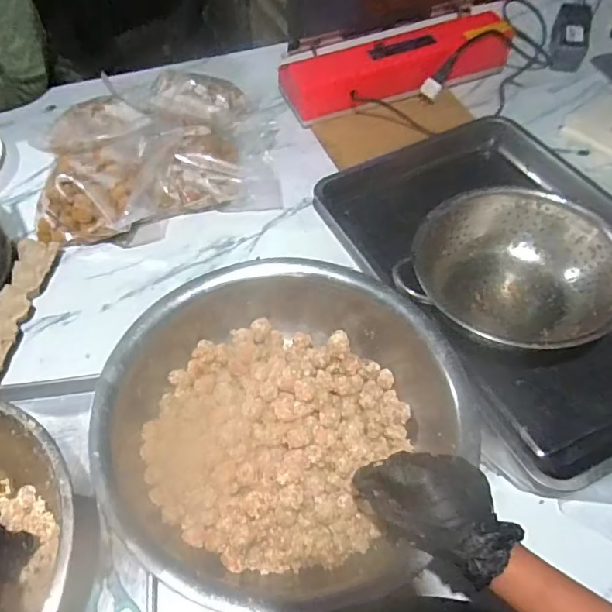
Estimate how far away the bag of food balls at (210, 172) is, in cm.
86.6
